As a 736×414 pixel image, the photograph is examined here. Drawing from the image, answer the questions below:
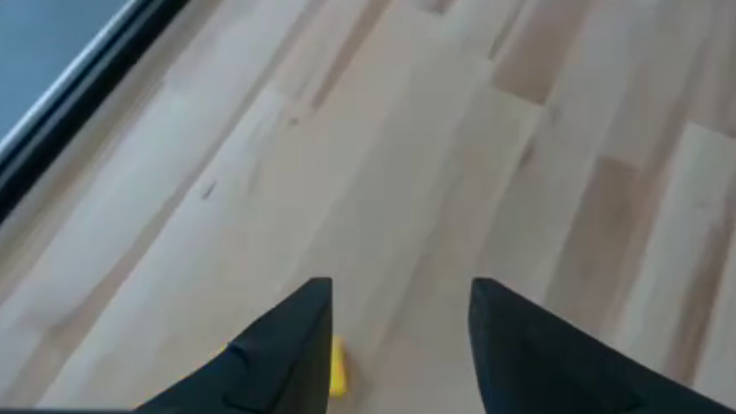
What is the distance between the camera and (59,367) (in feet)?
1.00

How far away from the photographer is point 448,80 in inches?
14.97

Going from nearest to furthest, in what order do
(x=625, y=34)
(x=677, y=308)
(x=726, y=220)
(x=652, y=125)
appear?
(x=677, y=308) < (x=726, y=220) < (x=652, y=125) < (x=625, y=34)

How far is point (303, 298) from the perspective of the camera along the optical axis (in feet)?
0.31

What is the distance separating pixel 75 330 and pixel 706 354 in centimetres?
35.6

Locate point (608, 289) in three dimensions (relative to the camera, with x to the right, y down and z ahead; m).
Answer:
(0.139, 0.048, 0.316)

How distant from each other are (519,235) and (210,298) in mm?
188

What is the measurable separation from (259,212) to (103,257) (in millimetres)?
99

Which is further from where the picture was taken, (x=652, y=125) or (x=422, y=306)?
(x=652, y=125)

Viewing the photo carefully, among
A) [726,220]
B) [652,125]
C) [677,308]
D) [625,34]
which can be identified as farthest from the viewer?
[625,34]

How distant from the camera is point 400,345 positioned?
0.31m

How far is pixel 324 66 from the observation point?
0.39 metres

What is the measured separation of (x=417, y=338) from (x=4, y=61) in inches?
67.20

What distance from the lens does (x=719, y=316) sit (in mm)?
307

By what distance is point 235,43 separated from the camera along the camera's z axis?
399 mm

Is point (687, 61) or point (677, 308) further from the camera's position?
point (687, 61)

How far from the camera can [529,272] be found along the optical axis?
321 mm

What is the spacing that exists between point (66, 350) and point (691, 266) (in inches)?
14.36

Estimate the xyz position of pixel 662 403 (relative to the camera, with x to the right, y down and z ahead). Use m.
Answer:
(0.033, 0.022, 0.062)

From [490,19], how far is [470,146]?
11.0 cm

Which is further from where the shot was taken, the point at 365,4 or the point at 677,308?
the point at 365,4

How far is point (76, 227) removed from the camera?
1.117ft

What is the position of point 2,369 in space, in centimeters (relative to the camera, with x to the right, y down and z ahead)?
(-20.8, 9.2, 30.4)
